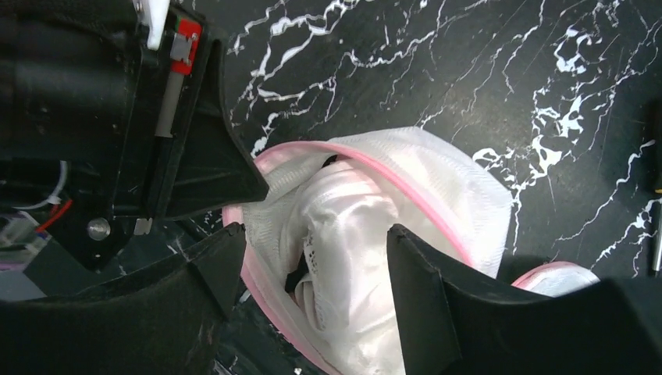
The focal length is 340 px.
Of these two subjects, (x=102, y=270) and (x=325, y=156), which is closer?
(x=325, y=156)

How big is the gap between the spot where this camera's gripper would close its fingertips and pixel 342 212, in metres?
0.042

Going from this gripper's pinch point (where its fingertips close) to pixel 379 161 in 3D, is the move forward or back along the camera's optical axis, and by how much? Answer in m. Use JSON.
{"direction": "forward", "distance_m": 0.050}

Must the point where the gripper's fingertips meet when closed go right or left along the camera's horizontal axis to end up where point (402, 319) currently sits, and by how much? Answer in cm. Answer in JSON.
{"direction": "right", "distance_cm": 3.3}

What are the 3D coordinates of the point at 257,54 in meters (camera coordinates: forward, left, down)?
(0.308, 0.068, -0.125)

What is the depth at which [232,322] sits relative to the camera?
290 millimetres

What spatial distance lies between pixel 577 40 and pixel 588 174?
4.67 inches

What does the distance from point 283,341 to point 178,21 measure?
0.252 metres

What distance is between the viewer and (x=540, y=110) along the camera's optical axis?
0.289m

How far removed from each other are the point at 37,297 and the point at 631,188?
1.711ft

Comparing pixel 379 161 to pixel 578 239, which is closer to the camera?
pixel 379 161

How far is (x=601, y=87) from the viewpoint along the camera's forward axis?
28.8cm

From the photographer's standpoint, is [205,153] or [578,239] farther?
[578,239]

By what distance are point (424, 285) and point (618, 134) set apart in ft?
0.981

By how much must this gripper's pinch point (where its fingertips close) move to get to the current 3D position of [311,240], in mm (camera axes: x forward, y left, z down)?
(47, 4, 11)

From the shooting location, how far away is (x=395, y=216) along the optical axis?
0.202 metres

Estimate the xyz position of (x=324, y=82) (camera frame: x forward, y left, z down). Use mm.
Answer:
(302, 6, -97)

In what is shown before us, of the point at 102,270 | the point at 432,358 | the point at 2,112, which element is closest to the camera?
the point at 432,358

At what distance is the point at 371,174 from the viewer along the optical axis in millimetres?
200

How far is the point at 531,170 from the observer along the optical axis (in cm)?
28.5

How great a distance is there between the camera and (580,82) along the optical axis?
289mm

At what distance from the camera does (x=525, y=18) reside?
297 millimetres

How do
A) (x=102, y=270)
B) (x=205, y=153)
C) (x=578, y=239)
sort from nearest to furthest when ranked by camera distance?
(x=205, y=153)
(x=578, y=239)
(x=102, y=270)

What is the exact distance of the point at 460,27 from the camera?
30.0cm

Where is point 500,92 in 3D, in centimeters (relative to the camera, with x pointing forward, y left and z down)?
(29.2, -14.7, -8.6)

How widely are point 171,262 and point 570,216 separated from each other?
0.306 meters

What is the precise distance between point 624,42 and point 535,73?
0.081 meters
